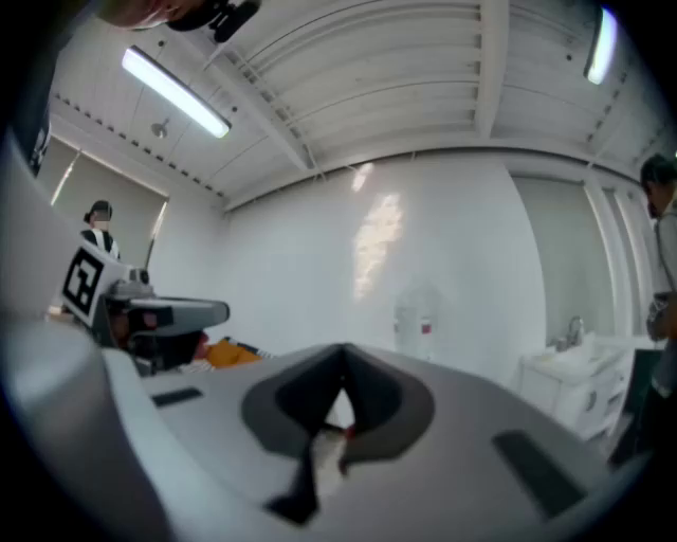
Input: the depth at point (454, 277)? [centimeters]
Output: 104.1cm
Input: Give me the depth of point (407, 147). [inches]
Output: 52.7in
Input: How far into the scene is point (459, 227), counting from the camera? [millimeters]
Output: 1113mm
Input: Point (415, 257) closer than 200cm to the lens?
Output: yep
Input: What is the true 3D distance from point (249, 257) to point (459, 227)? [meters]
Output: 2.461m
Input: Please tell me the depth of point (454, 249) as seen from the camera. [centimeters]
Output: 109.1cm
